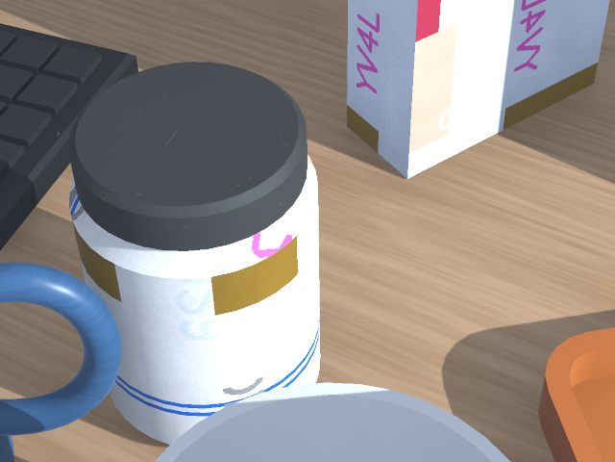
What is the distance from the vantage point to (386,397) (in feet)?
0.801

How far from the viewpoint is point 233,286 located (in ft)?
0.979

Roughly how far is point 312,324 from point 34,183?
13.1 centimetres

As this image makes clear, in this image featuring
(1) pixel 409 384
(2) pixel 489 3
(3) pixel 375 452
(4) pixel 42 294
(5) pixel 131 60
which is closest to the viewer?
(3) pixel 375 452

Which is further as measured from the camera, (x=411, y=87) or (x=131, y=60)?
(x=131, y=60)

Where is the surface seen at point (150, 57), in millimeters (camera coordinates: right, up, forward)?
(-63, 70, 486)

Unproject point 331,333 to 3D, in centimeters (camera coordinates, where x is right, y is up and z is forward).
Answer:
(0.7, -3.2, 38.1)

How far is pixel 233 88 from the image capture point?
314 mm

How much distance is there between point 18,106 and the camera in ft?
1.436

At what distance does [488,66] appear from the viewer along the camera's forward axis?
0.420 m

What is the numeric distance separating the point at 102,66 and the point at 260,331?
181 millimetres

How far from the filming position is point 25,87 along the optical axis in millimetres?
451

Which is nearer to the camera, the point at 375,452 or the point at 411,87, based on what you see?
the point at 375,452

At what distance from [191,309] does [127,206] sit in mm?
33

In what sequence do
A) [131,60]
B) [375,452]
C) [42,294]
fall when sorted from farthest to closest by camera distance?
[131,60] > [42,294] > [375,452]

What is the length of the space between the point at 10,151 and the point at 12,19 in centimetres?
10.7

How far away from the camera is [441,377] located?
1.208 feet

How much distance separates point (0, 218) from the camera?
403 mm

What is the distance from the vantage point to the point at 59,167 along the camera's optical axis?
1.414ft

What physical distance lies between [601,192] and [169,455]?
23.8 centimetres

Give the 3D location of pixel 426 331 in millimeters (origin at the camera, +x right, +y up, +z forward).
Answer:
(38, -32, 381)

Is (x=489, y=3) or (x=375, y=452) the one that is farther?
(x=489, y=3)

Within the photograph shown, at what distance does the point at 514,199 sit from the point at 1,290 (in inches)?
7.82
